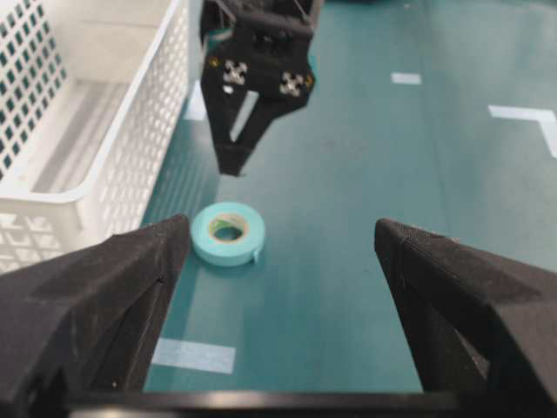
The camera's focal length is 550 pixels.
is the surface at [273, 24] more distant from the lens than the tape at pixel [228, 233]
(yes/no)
no
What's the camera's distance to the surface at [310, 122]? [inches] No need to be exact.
approx. 20 in
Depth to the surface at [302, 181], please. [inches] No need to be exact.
approx. 18 in
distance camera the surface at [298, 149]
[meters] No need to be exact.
approx. 0.48 m
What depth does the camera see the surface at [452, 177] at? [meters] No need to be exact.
approx. 0.46 m
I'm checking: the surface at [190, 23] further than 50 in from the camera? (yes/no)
no
